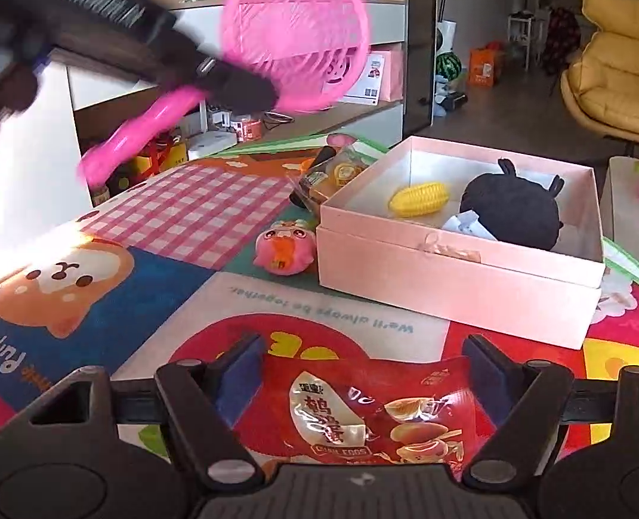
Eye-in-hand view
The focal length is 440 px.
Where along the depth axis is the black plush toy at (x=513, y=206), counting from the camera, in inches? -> 13.1 inches.
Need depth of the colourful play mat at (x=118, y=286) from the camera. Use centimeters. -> 35.4 centimeters.
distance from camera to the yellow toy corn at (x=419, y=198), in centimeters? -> 42.0 centimeters.
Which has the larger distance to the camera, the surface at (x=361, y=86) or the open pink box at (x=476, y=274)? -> The surface at (x=361, y=86).
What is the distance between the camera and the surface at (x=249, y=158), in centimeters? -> 60.1 centimeters.
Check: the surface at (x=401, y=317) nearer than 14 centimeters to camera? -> No.
